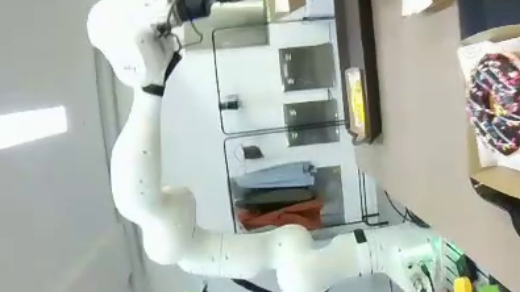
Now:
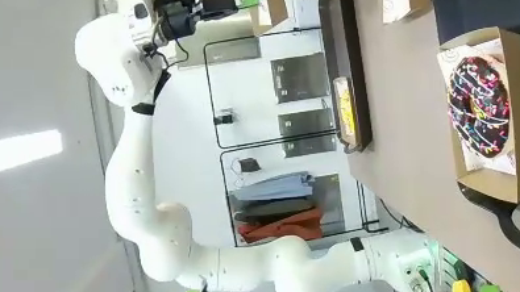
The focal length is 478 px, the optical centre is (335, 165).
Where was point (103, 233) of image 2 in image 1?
[104, 214]
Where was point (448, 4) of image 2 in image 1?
[471, 0]
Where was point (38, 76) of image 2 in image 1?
[46, 54]
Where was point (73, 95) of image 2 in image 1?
[79, 74]
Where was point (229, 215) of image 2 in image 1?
[230, 201]
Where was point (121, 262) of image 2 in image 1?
[121, 243]
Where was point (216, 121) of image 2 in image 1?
[221, 107]
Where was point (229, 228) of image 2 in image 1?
[230, 214]
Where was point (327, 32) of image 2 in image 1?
[341, 22]
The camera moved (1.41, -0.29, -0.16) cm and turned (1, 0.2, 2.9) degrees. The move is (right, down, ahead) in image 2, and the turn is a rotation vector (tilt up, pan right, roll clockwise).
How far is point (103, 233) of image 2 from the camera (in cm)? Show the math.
Match in image 1: (104, 214)
Lens distortion: too large to triangulate
Depth by eye ~ 344.6 cm
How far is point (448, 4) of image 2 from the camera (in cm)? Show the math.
Match in image 1: (471, 0)
Lens distortion: too large to triangulate
Depth by eye ~ 47.5 cm
